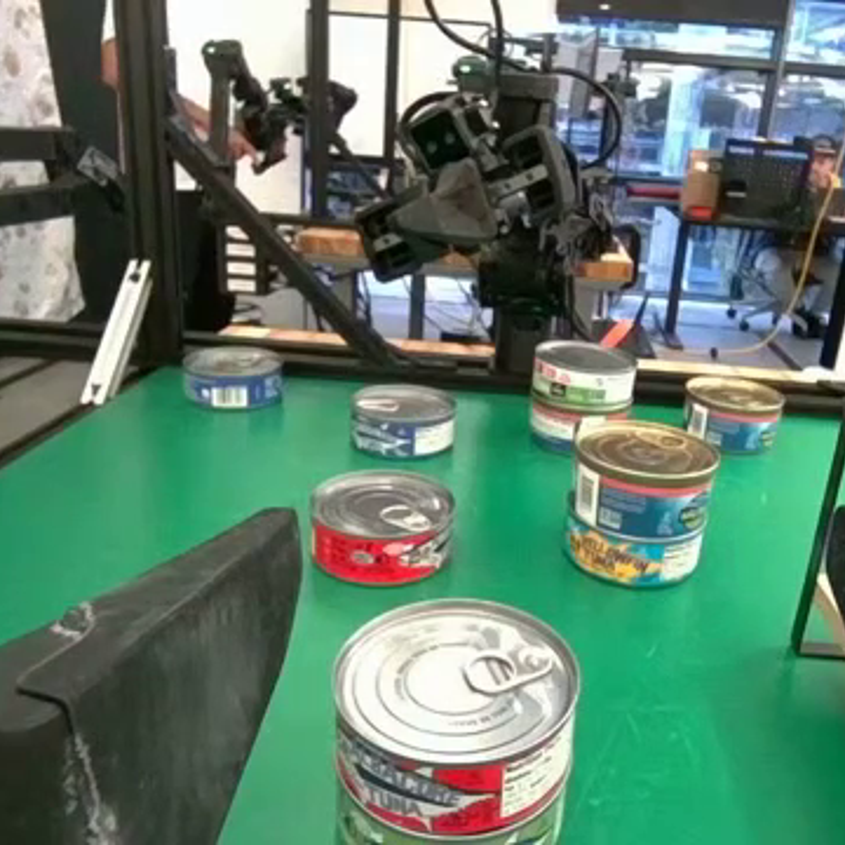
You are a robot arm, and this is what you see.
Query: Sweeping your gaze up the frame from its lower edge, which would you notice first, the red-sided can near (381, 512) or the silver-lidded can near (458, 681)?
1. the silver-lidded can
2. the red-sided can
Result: 1.
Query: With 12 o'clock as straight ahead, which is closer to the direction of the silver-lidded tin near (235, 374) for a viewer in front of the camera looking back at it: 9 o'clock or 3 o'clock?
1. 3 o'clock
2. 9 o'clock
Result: 1.
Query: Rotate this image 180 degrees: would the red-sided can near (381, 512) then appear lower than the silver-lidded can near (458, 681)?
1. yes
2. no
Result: 1.
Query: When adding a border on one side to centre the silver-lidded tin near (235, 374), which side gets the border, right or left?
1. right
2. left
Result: 2.
